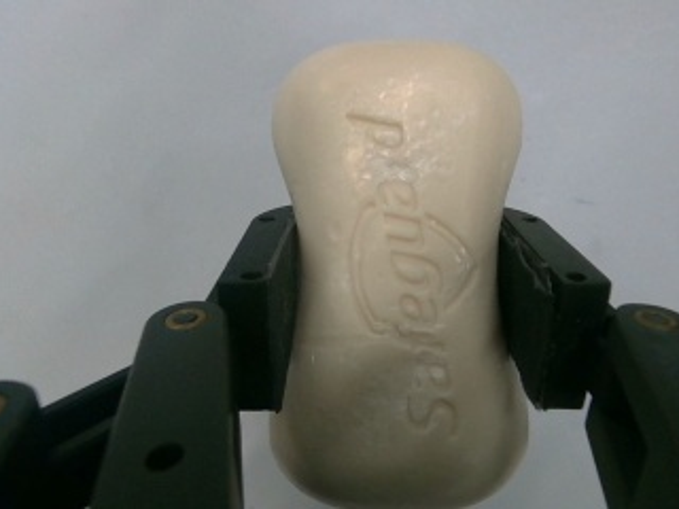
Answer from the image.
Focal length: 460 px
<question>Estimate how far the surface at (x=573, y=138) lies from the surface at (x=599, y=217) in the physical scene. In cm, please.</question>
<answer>3.0 centimeters</answer>
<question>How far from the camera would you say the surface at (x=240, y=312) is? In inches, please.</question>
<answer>2.9 inches</answer>
